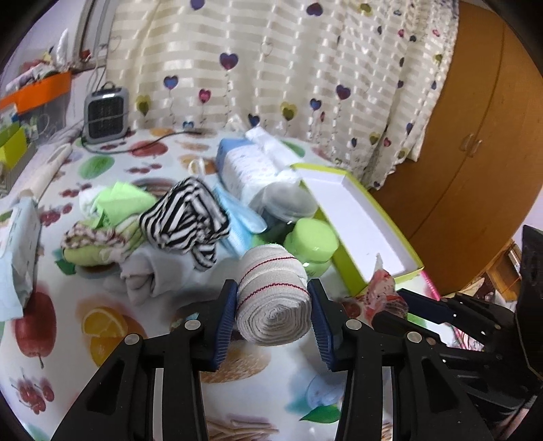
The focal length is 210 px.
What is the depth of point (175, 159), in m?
0.363
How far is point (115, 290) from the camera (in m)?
0.164
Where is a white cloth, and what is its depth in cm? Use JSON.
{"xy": [274, 300], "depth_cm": 10.2}
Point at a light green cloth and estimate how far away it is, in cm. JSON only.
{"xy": [121, 201], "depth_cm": 15.8}
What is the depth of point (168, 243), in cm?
16.5
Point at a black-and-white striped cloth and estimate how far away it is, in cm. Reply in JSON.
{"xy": [187, 219], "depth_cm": 17.6}
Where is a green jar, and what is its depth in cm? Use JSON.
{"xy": [312, 242], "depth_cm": 20.6}
